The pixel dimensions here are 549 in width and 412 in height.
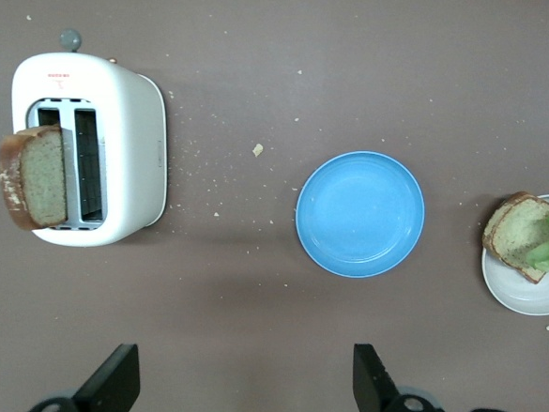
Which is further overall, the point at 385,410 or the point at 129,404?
the point at 129,404

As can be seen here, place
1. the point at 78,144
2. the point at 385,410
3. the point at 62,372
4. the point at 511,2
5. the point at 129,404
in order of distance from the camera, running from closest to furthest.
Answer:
1. the point at 385,410
2. the point at 129,404
3. the point at 78,144
4. the point at 511,2
5. the point at 62,372

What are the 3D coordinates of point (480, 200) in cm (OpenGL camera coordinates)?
(33.0, 0.9, -58.3)

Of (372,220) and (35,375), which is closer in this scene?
(372,220)

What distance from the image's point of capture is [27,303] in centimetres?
60.6

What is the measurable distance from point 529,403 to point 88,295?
2.590 feet

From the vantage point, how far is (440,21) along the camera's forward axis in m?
0.539

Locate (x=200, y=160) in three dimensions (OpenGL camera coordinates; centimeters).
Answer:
(-11.6, 7.2, -56.9)

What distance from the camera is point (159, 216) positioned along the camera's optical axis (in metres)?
0.562

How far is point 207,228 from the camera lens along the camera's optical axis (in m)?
0.587

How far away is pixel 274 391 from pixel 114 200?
0.439 metres

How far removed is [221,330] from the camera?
614 millimetres

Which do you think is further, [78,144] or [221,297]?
[221,297]

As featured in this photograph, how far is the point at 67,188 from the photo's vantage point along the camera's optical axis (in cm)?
41.7

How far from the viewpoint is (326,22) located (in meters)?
0.539

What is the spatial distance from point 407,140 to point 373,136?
0.053 m

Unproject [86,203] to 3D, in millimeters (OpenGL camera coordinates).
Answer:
(-229, 3, -439)

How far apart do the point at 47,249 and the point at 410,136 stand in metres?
0.613

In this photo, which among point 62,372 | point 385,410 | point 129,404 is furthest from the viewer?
point 62,372

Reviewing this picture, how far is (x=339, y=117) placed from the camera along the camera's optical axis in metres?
0.561

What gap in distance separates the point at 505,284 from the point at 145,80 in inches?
25.35

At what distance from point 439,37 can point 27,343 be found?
83.6cm

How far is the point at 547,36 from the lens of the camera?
1.783 ft
